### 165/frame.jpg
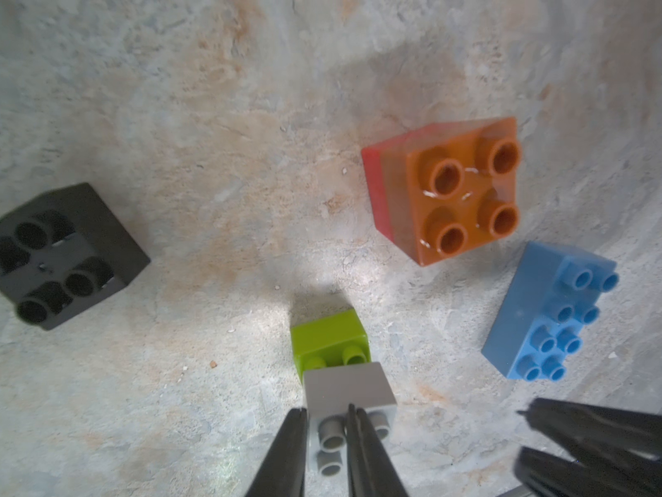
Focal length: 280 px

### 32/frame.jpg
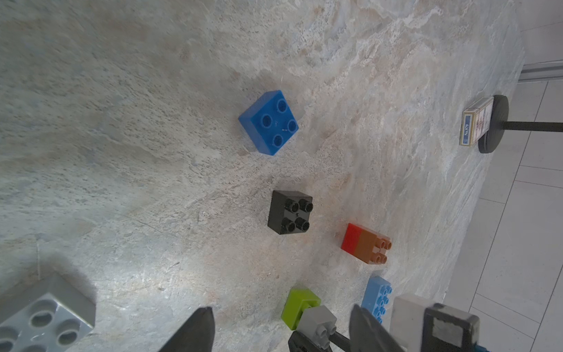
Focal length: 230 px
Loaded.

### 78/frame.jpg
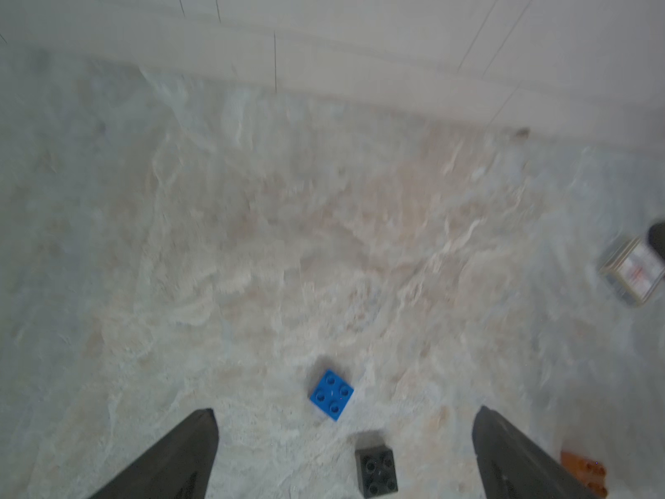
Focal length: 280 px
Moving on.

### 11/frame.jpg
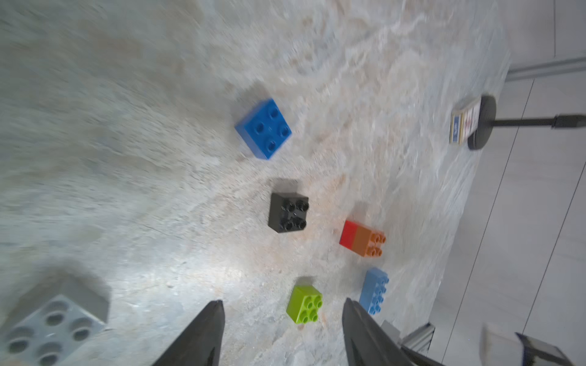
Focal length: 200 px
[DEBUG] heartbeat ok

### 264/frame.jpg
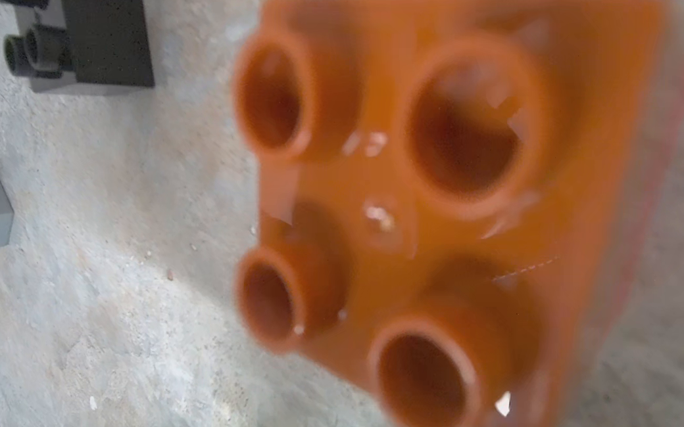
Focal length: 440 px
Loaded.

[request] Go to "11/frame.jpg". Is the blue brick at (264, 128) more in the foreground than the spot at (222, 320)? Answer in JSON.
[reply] {"estimate": false}
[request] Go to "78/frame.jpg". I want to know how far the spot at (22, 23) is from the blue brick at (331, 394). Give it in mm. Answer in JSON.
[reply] {"estimate_mm": 504}
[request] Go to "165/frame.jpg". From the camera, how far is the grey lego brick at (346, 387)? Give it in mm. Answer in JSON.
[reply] {"estimate_mm": 96}
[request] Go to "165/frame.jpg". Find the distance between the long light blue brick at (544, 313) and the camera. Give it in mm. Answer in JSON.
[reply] {"estimate_mm": 126}
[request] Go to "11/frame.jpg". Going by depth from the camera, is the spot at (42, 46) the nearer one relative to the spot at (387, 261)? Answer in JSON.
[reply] {"estimate": true}
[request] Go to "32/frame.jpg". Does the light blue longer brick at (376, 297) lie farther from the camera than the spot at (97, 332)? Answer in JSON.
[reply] {"estimate": true}
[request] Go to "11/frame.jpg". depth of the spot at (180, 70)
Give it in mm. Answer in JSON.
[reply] {"estimate_mm": 128}
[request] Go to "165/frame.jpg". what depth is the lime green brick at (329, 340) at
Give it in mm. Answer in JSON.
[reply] {"estimate_mm": 112}
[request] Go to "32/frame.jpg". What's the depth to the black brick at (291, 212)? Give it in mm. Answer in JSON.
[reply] {"estimate_mm": 189}
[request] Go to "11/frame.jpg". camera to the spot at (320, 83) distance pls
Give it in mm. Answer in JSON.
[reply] {"estimate_mm": 194}
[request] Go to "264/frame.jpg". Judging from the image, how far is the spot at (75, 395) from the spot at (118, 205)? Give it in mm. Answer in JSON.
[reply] {"estimate_mm": 132}
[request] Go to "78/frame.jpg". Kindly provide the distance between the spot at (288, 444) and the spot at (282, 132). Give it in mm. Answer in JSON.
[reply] {"estimate_mm": 331}
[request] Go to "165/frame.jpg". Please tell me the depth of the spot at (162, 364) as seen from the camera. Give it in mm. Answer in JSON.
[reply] {"estimate_mm": 115}
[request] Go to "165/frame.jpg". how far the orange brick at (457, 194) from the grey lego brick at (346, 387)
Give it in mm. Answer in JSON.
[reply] {"estimate_mm": 69}
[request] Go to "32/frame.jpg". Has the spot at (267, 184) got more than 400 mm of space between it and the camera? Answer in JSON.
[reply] {"estimate": false}
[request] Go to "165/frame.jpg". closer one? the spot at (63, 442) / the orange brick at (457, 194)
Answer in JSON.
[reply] {"estimate": "orange brick at (457, 194)"}
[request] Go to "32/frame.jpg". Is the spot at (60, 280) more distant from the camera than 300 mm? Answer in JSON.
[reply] {"estimate": false}
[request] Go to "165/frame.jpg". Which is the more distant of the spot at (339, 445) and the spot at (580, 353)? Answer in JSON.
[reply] {"estimate": "spot at (580, 353)"}
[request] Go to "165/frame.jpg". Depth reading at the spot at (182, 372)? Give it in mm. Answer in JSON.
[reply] {"estimate_mm": 118}
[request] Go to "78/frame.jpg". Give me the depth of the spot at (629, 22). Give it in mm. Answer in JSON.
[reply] {"estimate_mm": 324}
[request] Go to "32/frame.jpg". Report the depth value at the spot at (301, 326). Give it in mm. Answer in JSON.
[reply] {"estimate_mm": 221}
